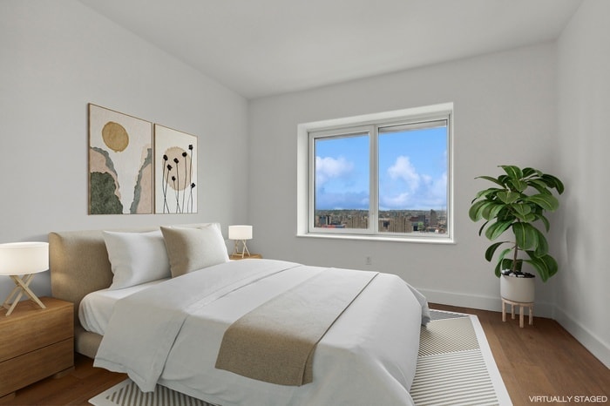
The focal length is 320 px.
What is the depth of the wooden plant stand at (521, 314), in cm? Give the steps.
Edges: (501, 312), (533, 312)
Real size ≈ 29.2 cm
Size in pixels = 533 - 501 = 32 px
Distance = focal length * real size / size in pixels = 320 * 29.2 / 32 = 292.0 cm
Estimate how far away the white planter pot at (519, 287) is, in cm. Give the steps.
Edges: (499, 288), (534, 288)
Real size ≈ 32.1 cm
Size in pixels = 534 - 499 = 35 px
Distance = focal length * real size / size in pixels = 320 * 32.1 / 35 = 293.5 cm
